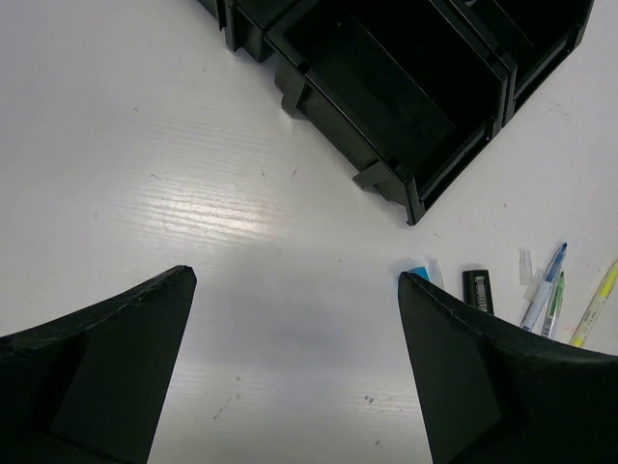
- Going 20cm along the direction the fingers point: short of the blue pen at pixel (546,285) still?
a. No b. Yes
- a
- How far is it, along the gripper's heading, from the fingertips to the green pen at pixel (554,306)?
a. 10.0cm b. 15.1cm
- a
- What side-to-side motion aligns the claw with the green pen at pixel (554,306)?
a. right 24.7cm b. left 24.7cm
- a
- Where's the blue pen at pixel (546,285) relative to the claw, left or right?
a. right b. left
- a
